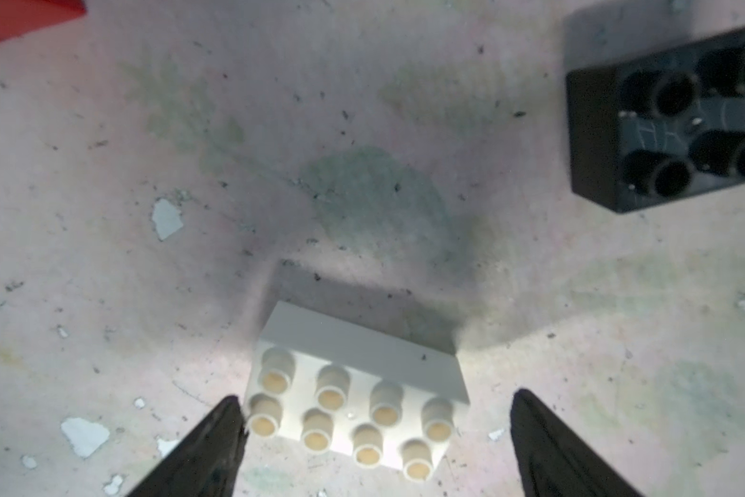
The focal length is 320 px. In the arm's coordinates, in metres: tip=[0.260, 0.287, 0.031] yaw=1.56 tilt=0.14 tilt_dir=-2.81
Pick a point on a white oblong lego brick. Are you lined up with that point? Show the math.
White oblong lego brick: pixel (355, 396)
Going straight down, the gripper lands at: (372, 404)
Gap right in the picture ≈ -0.005 m
Gap up in the picture ≈ 0.005 m
Picture right, in the arm's axes = (cos(yaw), sin(yaw)) = (cos(1.56), sin(1.56)) = (0.011, 1.000)
Picture up, in the arm's axes = (-sin(yaw), cos(yaw)) = (-1.000, 0.011)
Move = gap right * picture right + gap up * picture up = -0.005 * (0.011, 1.000) + 0.005 * (-1.000, 0.011) = (-0.005, -0.005) m
Target = tip + move = (0.260, 0.287) + (-0.005, -0.005) = (0.255, 0.282) m
Length of the move = sqrt((-0.005)^2 + (-0.005)^2) = 0.007 m
Lined up (within 0.02 m)? 0.007 < 0.02, so yes
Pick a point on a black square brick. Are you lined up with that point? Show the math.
Black square brick: pixel (670, 120)
Going straight down, the gripper lands at: (372, 404)
Gap right in the picture ≈ 0.062 m
Gap up in the picture ≈ 0.077 m
Picture right, in the arm's axes = (cos(yaw), sin(yaw)) = (cos(1.56), sin(1.56)) = (0.011, 1.000)
Picture up, in the arm's axes = (-sin(yaw), cos(yaw)) = (-1.000, 0.011)
Move = gap right * picture right + gap up * picture up = 0.062 * (0.011, 1.000) + 0.077 * (-1.000, 0.011) = (-0.076, 0.063) m
Target = tip + move = (0.260, 0.287) + (-0.076, 0.063) = (0.184, 0.350) m
Length of the move = sqrt((-0.076)^2 + 0.063^2) = 0.099 m
Lined up (within 0.02 m)? 0.099 >= 0.02, so no
